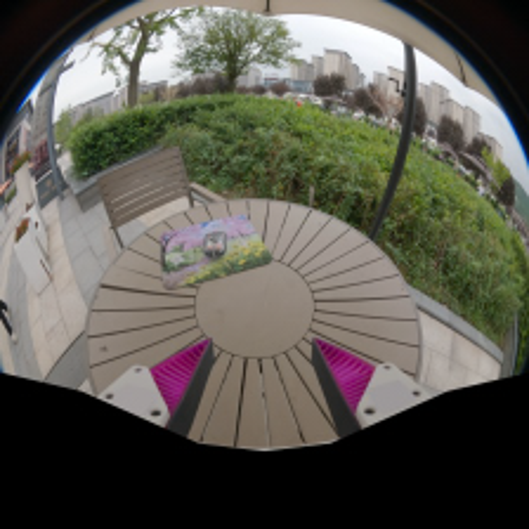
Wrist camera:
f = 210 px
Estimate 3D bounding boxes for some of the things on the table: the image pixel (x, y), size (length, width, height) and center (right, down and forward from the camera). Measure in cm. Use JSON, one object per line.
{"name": "colorful floral placemat", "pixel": [183, 258], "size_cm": [26.7, 20.9, 2.7], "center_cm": [-14.2, -5.4, 52.1]}

